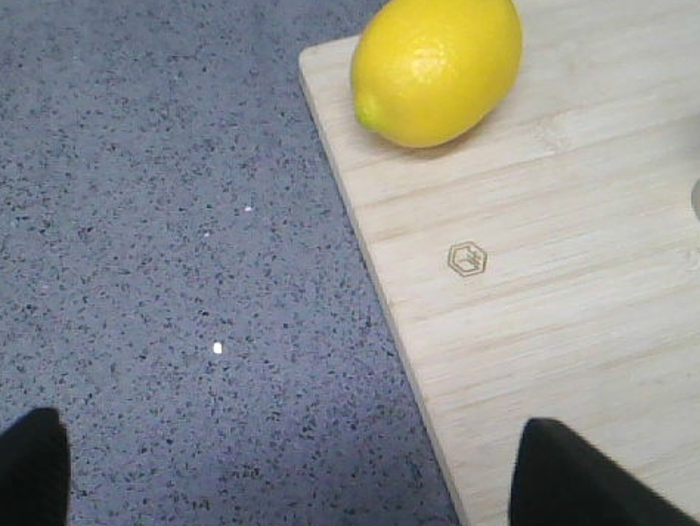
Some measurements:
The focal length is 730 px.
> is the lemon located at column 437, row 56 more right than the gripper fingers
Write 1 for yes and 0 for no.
1
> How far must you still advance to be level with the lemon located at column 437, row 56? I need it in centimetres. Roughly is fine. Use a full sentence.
Along the gripper's pointing direction, the lemon located at column 437, row 56 lies ahead of the fingertips by 21 cm.
